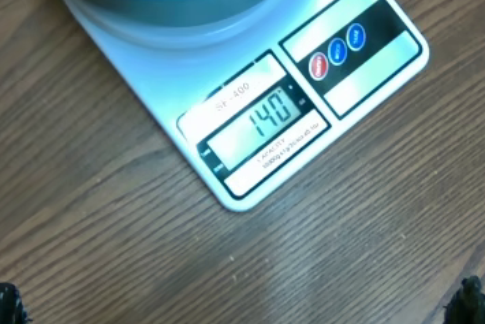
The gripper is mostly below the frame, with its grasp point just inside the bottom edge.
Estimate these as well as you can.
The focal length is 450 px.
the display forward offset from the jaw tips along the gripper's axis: 6.1 inches
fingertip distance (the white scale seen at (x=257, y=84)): 6.6 inches
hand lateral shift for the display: 0.3 inches to the right
